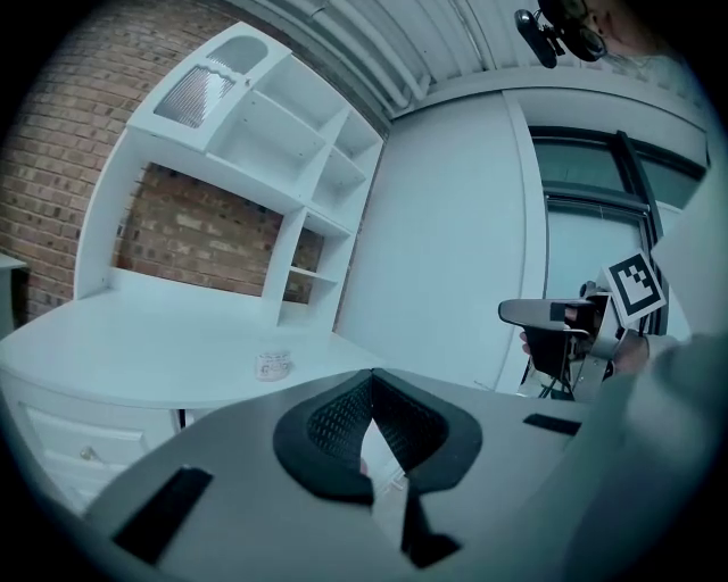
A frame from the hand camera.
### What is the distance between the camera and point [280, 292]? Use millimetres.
Roughly 607 mm.

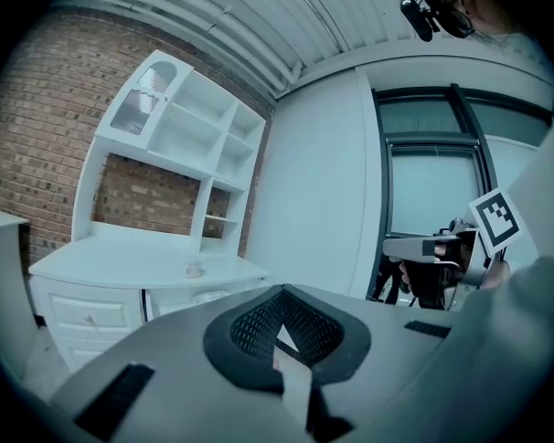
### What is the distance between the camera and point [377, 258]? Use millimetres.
Roughly 844 mm.

